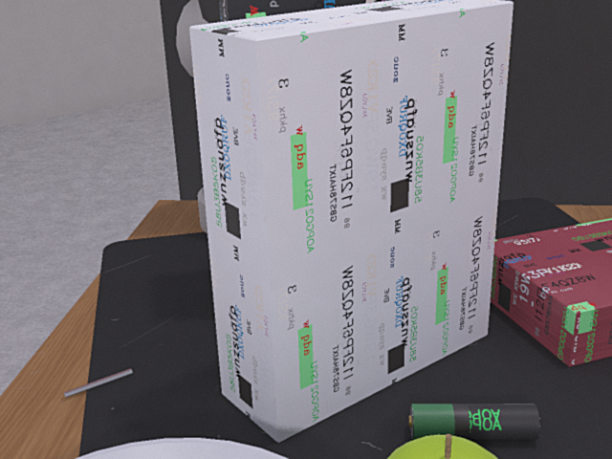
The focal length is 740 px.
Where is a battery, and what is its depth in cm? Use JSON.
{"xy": [475, 421], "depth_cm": 38.4}
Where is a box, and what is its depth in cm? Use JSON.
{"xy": [348, 195], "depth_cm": 37.1}
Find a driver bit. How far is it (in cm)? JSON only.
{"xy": [98, 382], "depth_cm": 44.6}
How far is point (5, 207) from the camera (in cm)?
252.2
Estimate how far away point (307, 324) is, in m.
0.381
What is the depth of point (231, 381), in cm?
42.0
